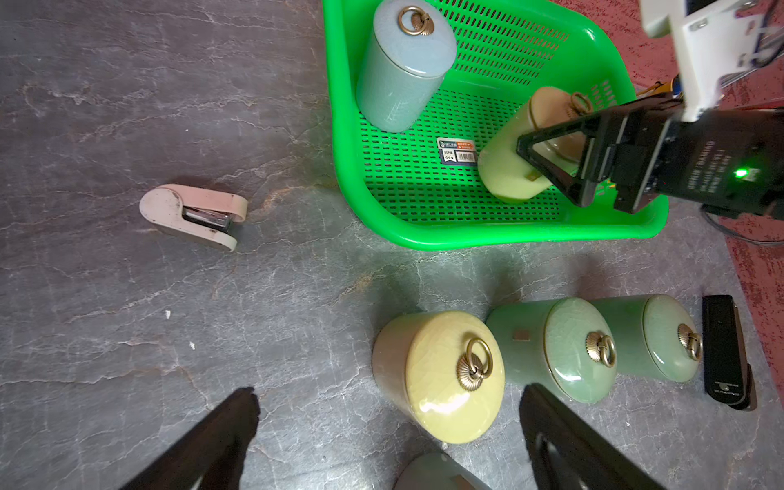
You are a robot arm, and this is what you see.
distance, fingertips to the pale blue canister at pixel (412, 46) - 24.8 cm
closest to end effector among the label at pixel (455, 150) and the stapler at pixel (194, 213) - the stapler
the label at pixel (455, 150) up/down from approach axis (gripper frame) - up 3.0 cm
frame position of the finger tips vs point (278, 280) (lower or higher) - lower
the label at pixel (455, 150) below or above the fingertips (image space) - above
